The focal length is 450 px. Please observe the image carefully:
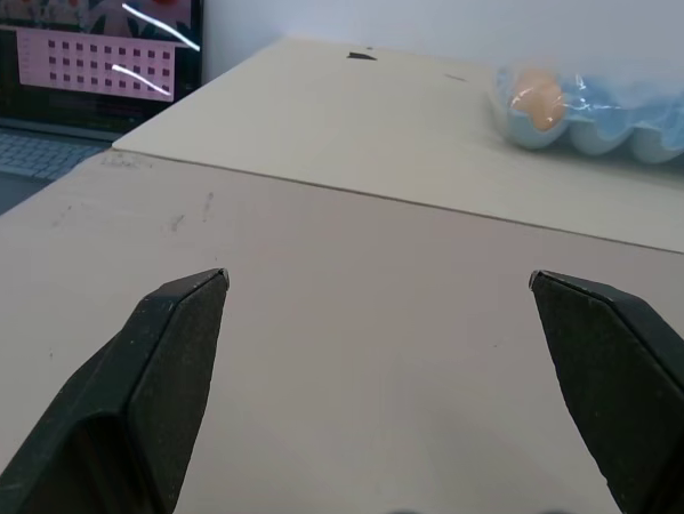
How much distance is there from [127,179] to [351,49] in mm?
420

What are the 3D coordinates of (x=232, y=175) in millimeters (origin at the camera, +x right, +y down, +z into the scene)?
(-69, -52, 286)

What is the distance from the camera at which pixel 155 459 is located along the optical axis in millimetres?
64

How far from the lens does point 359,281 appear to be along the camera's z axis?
0.682 ft

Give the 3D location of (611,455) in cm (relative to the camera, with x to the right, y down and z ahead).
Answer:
(4.5, 3.3, 7.4)

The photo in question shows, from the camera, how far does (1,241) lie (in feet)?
0.692

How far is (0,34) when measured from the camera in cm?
63.1

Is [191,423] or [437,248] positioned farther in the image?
[437,248]

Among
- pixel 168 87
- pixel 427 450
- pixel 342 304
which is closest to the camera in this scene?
pixel 427 450

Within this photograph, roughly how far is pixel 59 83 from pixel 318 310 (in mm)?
667

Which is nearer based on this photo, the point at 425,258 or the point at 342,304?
the point at 342,304

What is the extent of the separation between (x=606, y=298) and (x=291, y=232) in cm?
17.8

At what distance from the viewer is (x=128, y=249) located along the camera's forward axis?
0.703ft

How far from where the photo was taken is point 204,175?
28.3cm

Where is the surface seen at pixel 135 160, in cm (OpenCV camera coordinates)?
(-13.6, -6.3, 29.3)

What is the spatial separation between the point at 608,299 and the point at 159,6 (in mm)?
684

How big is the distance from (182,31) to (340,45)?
0.706 ft

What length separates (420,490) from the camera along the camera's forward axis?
127 mm

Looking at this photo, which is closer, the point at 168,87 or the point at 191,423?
the point at 191,423

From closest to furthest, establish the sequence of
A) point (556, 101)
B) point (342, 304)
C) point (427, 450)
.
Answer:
1. point (427, 450)
2. point (342, 304)
3. point (556, 101)

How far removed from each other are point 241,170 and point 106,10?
48.9cm

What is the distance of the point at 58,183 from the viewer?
0.857ft

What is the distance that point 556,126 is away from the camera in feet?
1.122
